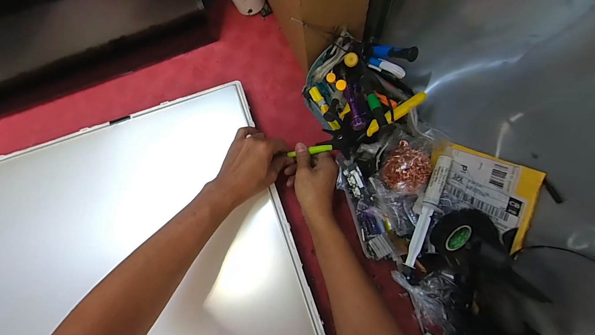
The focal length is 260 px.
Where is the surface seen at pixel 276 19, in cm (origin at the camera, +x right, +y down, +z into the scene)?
(-4.1, -29.3, 52.1)

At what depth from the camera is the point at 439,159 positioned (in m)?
0.344

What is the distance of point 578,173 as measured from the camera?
26.1cm

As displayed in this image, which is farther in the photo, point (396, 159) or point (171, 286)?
point (396, 159)

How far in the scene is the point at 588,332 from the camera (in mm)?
254

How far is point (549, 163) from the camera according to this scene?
321mm

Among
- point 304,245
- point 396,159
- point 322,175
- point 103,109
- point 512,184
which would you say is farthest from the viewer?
point 103,109

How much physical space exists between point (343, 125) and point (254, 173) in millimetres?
142

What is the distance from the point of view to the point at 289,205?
43.9 cm

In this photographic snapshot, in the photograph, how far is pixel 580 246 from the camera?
0.257 meters

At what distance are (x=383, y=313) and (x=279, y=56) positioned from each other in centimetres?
46.7

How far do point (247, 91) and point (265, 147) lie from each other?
177mm

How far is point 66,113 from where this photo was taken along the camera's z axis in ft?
1.644

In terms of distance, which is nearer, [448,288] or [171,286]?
[171,286]

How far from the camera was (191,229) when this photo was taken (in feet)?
1.044

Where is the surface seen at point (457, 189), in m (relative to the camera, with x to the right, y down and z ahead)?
(0.210, 0.028, 0.345)

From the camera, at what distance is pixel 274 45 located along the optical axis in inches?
20.45

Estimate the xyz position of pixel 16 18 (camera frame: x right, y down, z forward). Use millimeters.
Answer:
(-947, -501, 886)

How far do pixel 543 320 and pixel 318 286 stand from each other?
0.273 m

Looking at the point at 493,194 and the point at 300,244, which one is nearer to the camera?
the point at 493,194

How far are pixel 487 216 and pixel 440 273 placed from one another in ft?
0.399

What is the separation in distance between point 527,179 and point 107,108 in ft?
2.155

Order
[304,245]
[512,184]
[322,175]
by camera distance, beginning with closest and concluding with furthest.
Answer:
[512,184] < [322,175] < [304,245]
